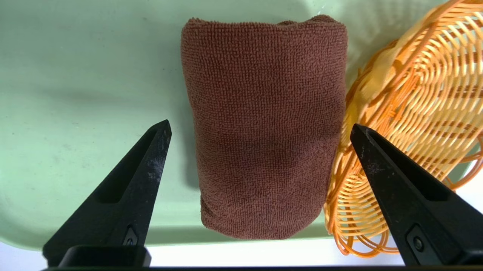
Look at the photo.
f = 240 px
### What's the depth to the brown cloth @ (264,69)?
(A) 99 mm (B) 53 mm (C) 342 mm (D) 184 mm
A

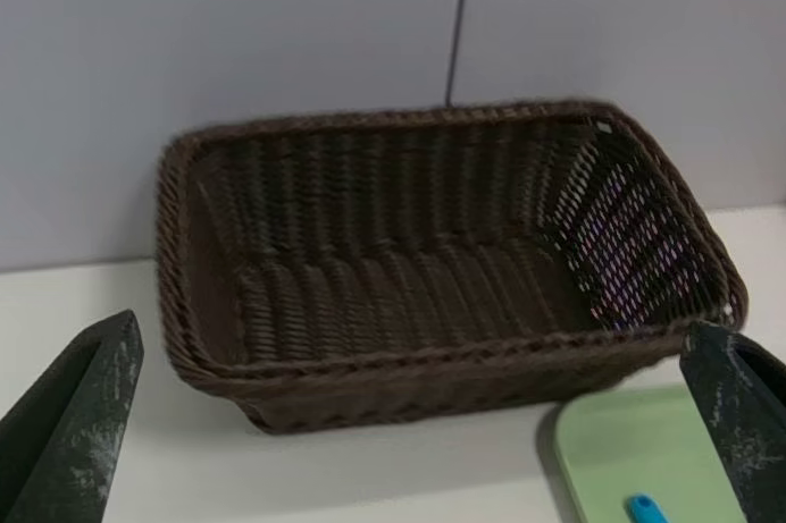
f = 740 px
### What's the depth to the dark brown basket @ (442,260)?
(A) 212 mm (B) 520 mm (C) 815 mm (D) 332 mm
B

